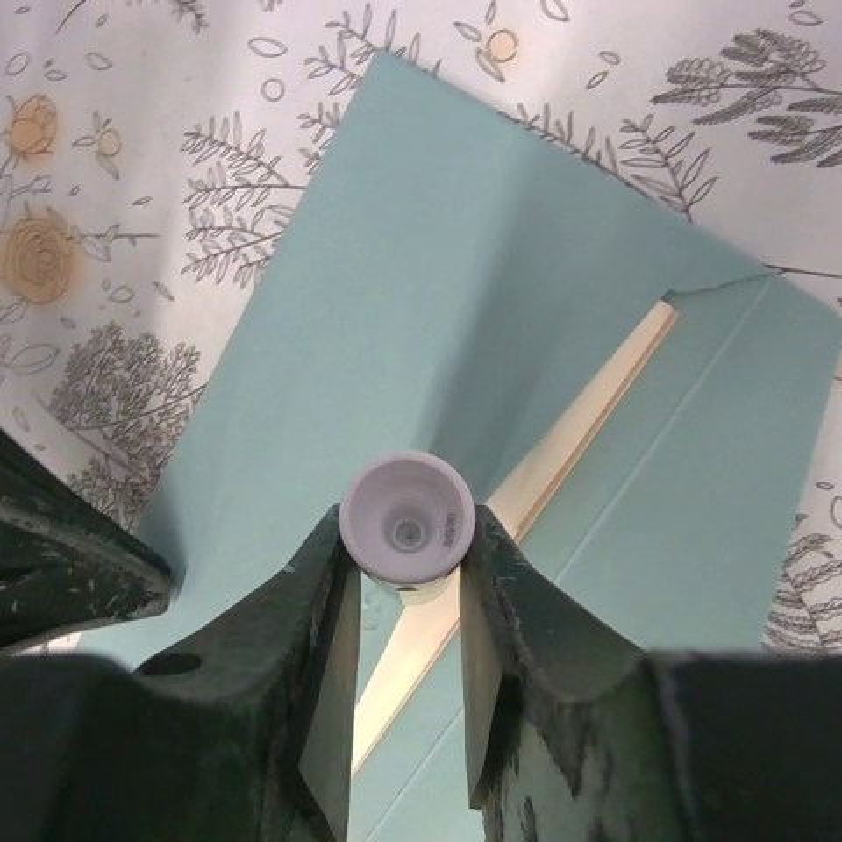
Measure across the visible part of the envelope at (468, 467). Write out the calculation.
Real span ≈ 15.4 cm
Endpoints: (227, 347), (766, 615)
Span in pixels = √((766 - 227)² + (615 - 347)²) = 602 px
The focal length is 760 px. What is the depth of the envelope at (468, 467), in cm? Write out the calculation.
Depth = focal length · real span / span in pixels = 760 · 15.4 / 602 = 19.4 cm
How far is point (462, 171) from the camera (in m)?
0.187
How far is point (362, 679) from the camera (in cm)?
21.0
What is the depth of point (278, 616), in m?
0.089
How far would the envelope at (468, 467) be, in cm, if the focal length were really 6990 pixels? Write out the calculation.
Depth = focal length · real span / span in pixels = 6990 · 15.4 / 602 = 178.8 cm
